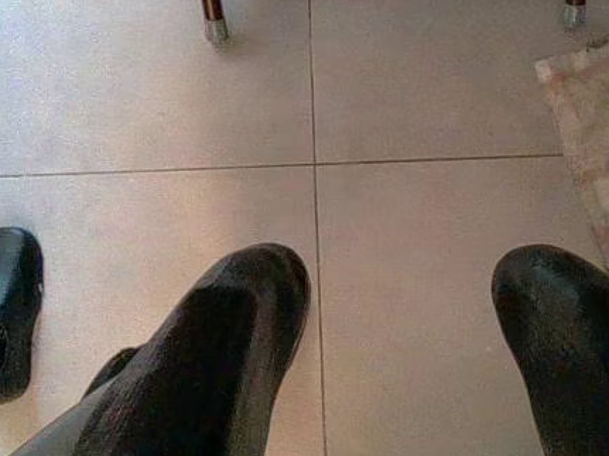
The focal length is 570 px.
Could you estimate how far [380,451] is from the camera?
0.65 m

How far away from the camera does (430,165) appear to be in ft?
2.13

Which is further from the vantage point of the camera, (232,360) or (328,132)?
(328,132)

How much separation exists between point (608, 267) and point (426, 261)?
21.2 cm

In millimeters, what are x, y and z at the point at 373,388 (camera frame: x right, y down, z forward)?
(79, 183, 651)

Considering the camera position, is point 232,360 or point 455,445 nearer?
point 232,360

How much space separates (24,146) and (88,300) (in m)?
0.19

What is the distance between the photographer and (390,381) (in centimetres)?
64.9

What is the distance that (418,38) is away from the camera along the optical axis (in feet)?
2.13

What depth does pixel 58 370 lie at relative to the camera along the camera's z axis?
0.68 meters

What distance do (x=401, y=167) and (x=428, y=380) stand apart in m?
0.24

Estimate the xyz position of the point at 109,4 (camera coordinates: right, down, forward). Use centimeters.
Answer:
(-22.6, -26.0, 68.2)

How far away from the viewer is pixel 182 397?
63 mm

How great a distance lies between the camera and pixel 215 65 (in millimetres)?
669

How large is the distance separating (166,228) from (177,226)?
0.043ft

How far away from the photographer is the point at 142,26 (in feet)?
2.22

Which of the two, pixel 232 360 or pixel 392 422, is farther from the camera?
pixel 392 422

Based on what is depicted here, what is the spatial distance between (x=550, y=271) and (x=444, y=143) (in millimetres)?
587

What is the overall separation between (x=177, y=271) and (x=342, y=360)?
0.702 feet

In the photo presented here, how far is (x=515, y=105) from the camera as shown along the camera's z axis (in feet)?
2.11

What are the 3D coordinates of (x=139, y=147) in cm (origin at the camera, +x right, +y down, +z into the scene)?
(-18.9, -9.3, 67.7)
